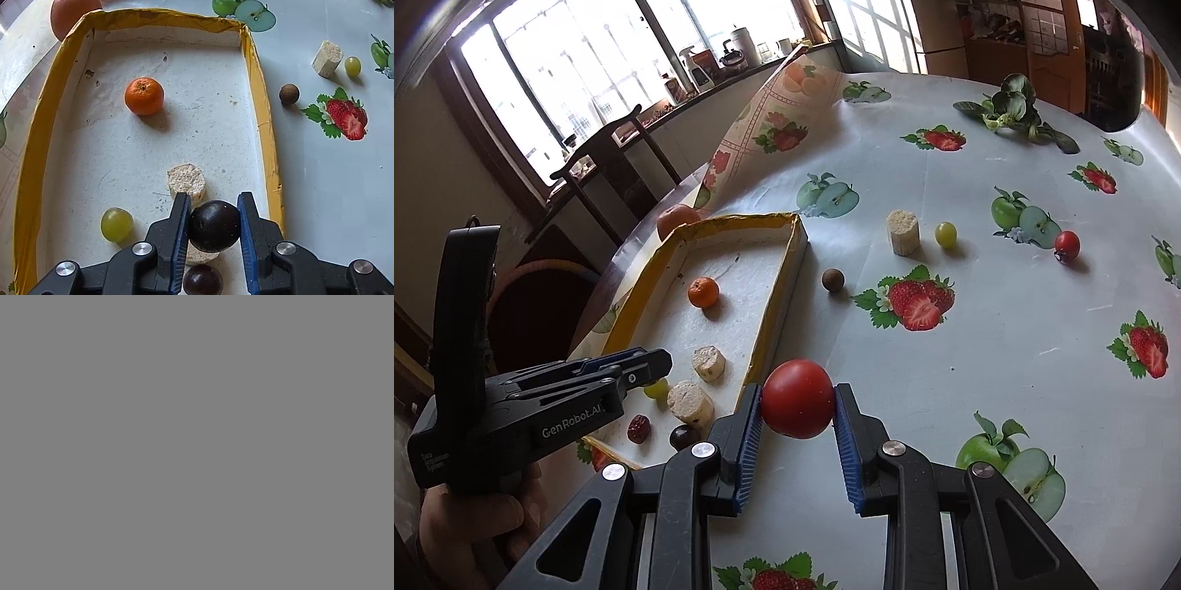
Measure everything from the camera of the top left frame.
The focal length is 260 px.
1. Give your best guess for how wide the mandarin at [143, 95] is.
roughly 3.6 centimeters
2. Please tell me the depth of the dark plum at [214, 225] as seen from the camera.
roughly 10.3 centimeters
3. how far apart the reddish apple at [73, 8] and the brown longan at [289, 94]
roughly 25.8 centimeters
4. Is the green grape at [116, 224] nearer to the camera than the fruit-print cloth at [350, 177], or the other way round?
the green grape
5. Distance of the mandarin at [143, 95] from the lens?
roughly 21.3 centimeters
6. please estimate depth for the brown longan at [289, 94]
roughly 25.1 centimeters
